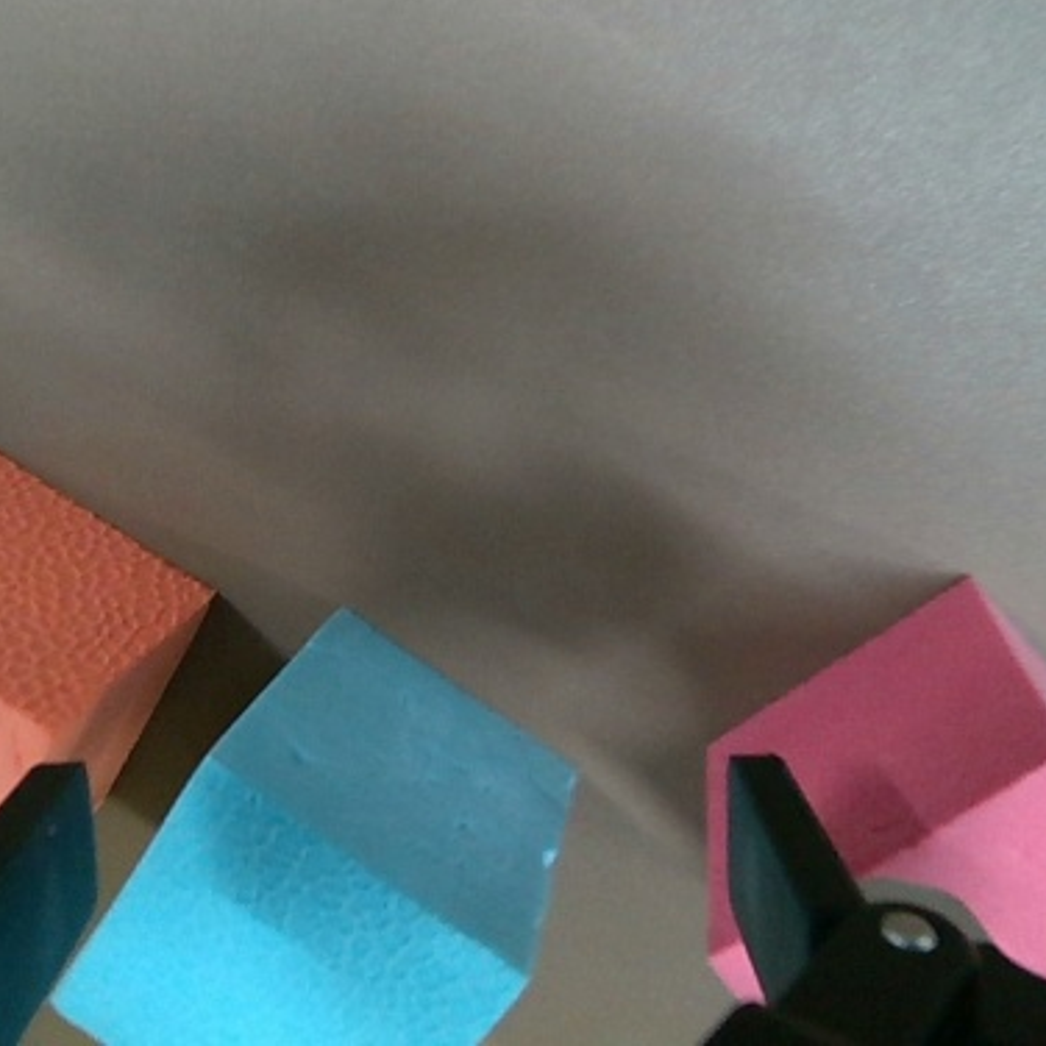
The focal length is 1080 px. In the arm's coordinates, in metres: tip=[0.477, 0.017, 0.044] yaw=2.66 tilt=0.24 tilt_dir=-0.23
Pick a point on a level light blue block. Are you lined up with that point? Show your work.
Level light blue block: pixel (343, 886)
Spot straight below the gripper: (483, 641)
Offset right in the image ~ -0.008 m
Offset up in the image ~ -0.013 m
Image right, in the arm's axes = (cos(yaw), sin(yaw)) = (cos(2.66), sin(2.66)) = (-0.886, 0.463)
Image up, in the arm's axes = (-sin(yaw), cos(yaw)) = (-0.463, -0.886)
Move = offset right * image right + offset up * image up = -0.008 * (-0.886, 0.463) + (-0.013) * (-0.463, -0.886) = (0.013, 0.008) m
Target = tip + move = (0.477, 0.017) + (0.013, 0.008) = (0.490, 0.025) m
Distance to move = sqrt(0.013**2 + 0.008**2) = 0.015 m
Lined up (within 0.02 m)? 0.015 < 0.02, so yes
